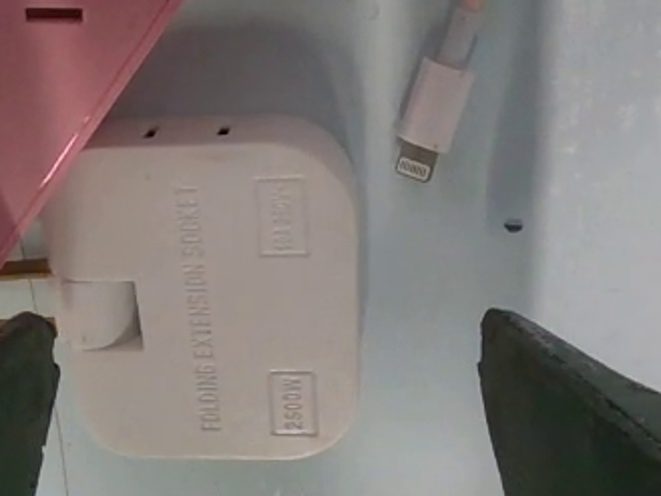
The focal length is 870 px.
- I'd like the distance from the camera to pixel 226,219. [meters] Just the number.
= 0.141
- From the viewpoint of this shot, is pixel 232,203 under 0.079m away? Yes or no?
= No
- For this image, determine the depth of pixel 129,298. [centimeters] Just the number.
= 14.8
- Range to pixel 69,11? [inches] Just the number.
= 4.4
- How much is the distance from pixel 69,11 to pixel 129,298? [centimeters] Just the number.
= 5.4
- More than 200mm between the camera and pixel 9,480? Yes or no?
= No
